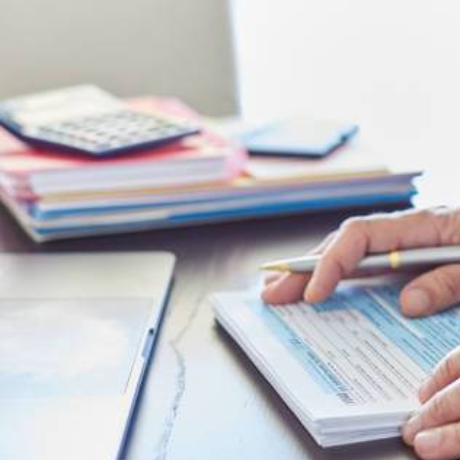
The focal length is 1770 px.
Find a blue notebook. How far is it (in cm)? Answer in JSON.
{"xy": [299, 139], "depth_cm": 129.8}
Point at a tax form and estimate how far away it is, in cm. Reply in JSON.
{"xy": [396, 354], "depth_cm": 96.7}
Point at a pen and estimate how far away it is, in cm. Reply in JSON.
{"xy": [392, 259], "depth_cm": 107.2}
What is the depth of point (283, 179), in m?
1.222
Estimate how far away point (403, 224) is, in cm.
108.6
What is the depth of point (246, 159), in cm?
127.3
